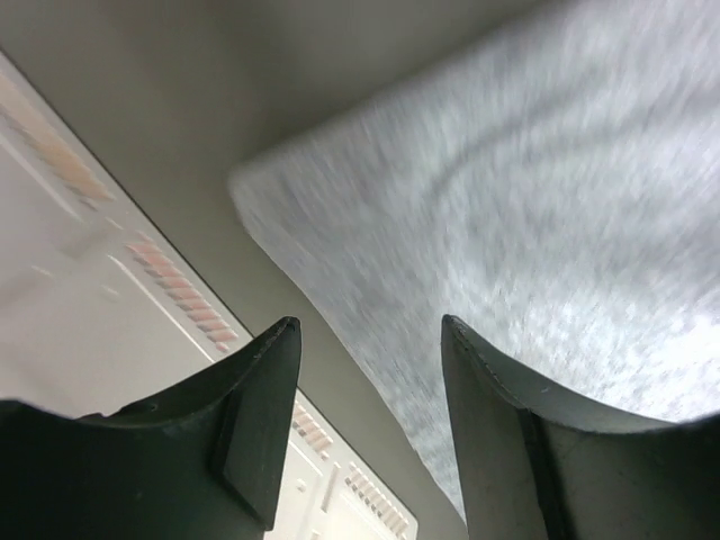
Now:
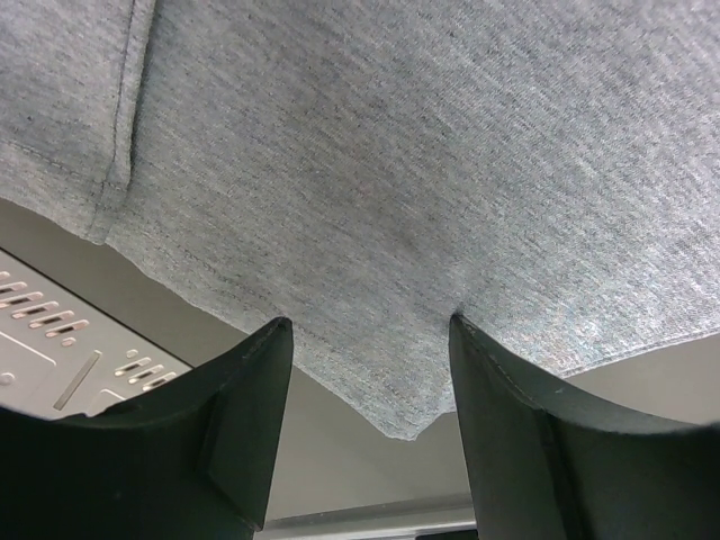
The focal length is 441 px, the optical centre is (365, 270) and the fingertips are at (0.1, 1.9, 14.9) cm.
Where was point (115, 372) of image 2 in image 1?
[345, 481]
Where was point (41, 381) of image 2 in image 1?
[315, 488]
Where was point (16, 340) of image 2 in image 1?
[302, 454]
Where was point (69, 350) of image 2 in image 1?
[325, 463]
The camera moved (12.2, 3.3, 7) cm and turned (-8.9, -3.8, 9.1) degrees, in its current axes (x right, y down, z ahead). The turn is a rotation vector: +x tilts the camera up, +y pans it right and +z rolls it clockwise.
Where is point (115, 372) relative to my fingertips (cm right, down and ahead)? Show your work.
Same point in image 1: (345, 481)
Lens distortion: small
With the camera's turn undone = (345, 481) rotated by (8.9, 3.8, -9.1) degrees = (401, 401)
Shift in x = 401 − 115 = 286 px
Pixels from centre = 401 − 365 = 36 px
Depth = (focal length × move right − pixels from centre × move ahead) ÷ shift = (441 × 12.2 − 36 × 7) ÷ 286 = (5380.2 − 252) ÷ 286 = 5128.2 ÷ 286 = 17.9 cm
Right of the camera ≈ -10.3 cm
Down from the camera ≈ 4.2 cm
Offset = (right, down, depth) − fingertips = (-10.3, 4.2, 17.9) − (0.1, 1.9, 14.9) = (-10.4, 2.3, 3.0) cm
Between the fingers? no
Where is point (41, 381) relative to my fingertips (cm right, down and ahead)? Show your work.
Same point in image 1: (315, 488)
Lens distortion: small
With the camera's turn undone = (315, 488) rotated by (8.9, 3.8, -9.1) degrees = (374, 410)
Shift in x = 374 − 41 = 333 px
Pixels from centre = 374 − 365 = 9 px
Depth = (focal length × move right − pixels from centre × move ahead) ÷ shift = (441 × 12.2 − 9 × 7) ÷ 333 = (5380.2 − 63) ÷ 333 = 5317.2 ÷ 333 = 16.0 cm
Right of the camera ≈ -12.0 cm
Down from the camera ≈ 4.1 cm
Offset = (right, down, depth) − fingertips = (-12.0, 4.1, 16.0) − (0.1, 1.9, 14.9) = (-12.1, 2.2, 1.1) cm
Between the fingers? no
